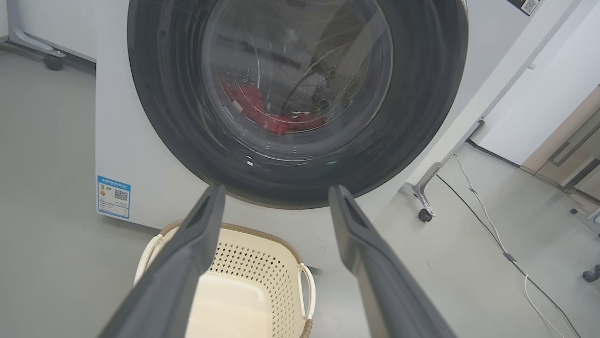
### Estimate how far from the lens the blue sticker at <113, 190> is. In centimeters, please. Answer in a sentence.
The blue sticker at <113, 190> is at a depth of 52.0 cm.

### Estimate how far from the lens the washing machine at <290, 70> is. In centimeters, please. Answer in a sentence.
The washing machine at <290, 70> is at a depth of 46.2 cm.

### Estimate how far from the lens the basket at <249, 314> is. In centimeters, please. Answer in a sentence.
The basket at <249, 314> is at a depth of 54.1 cm.

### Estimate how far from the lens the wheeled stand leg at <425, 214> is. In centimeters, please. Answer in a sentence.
The wheeled stand leg at <425, 214> is at a depth of 117.8 cm.

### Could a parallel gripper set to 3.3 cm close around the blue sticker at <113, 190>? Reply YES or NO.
NO

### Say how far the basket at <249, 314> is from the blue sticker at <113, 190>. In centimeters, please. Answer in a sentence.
distance from the basket at <249, 314> to the blue sticker at <113, 190> is roughly 37.7 cm

